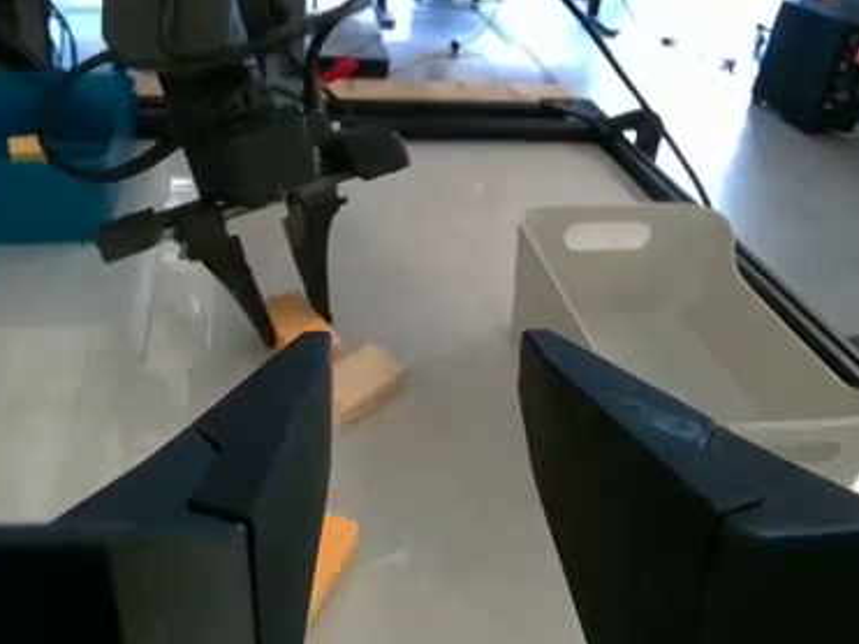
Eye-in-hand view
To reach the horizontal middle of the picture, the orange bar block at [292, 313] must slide right.
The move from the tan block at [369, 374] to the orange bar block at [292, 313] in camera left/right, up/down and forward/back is 0.045 m to the left, 0.031 m up and 0.026 m forward.
